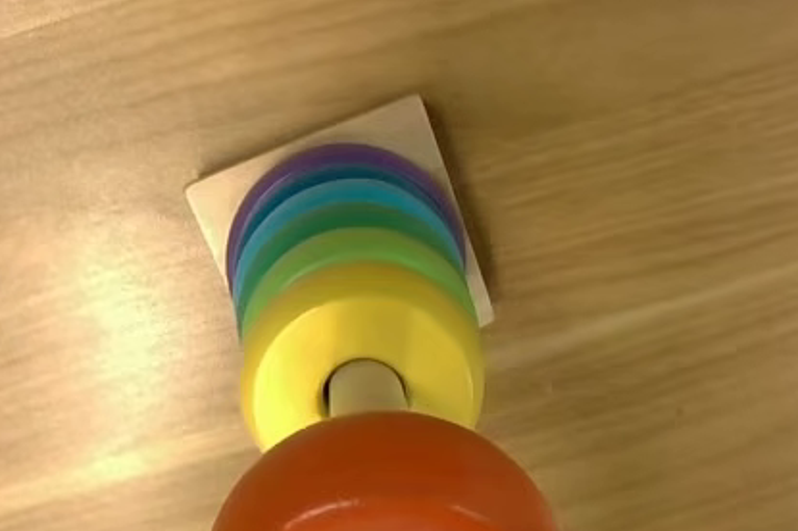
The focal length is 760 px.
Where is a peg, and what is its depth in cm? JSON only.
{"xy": [364, 387], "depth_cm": 14.5}
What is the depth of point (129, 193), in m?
0.267
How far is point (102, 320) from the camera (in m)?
0.282
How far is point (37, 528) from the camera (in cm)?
30.8
